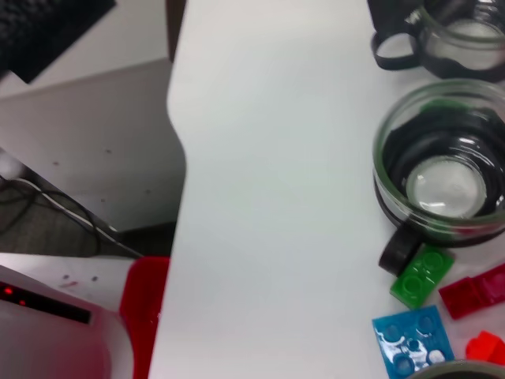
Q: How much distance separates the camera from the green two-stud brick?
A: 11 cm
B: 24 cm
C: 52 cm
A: B
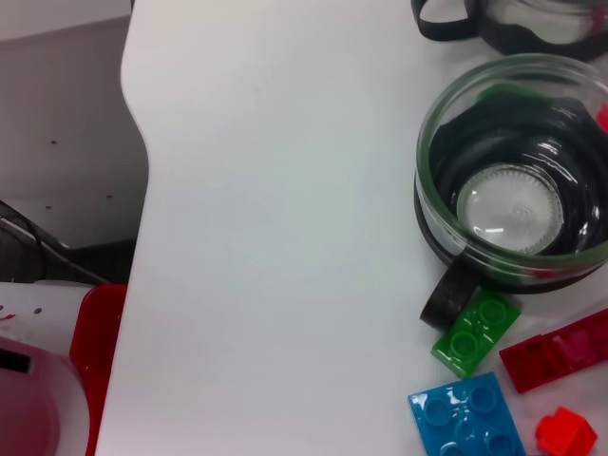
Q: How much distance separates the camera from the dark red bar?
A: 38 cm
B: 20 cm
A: B
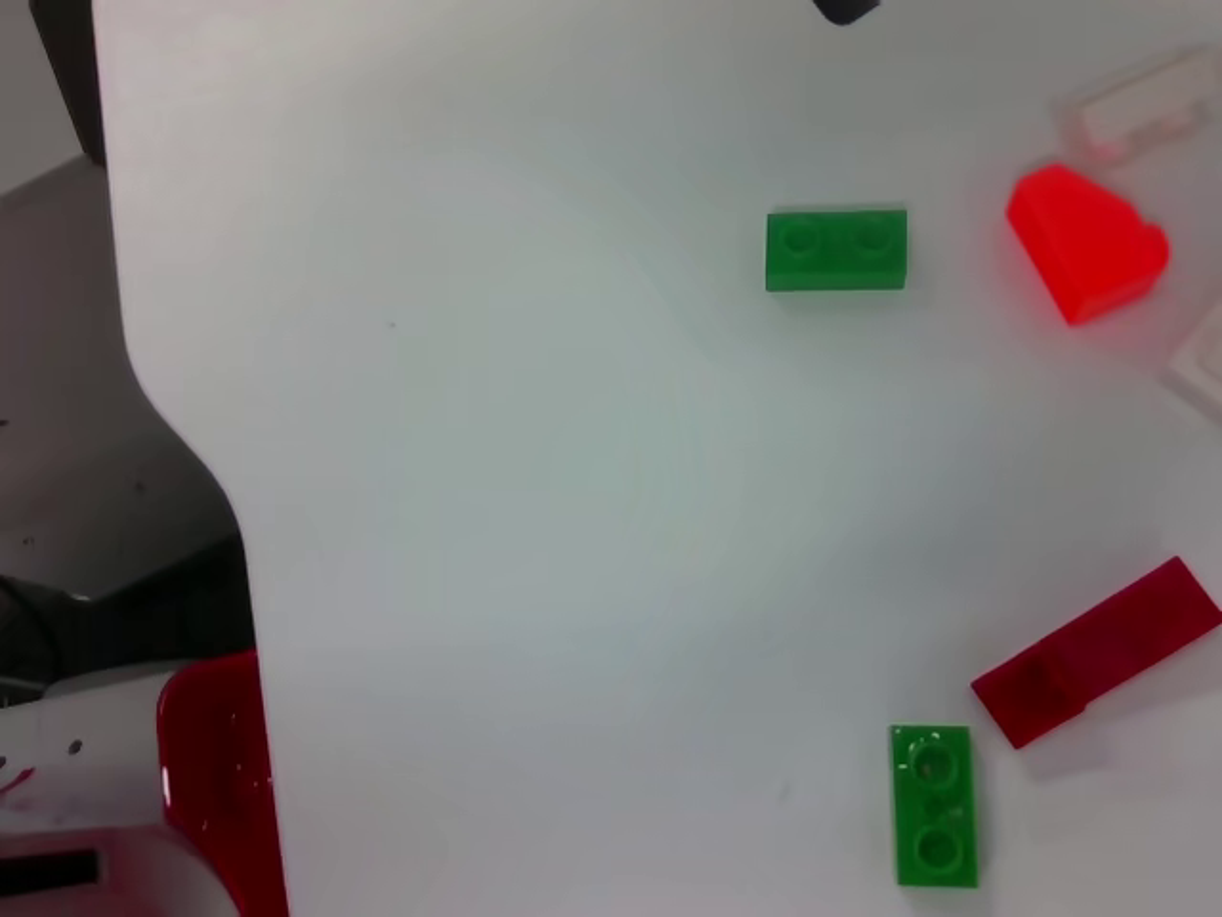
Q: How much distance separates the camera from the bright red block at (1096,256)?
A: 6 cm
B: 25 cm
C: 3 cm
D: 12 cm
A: B
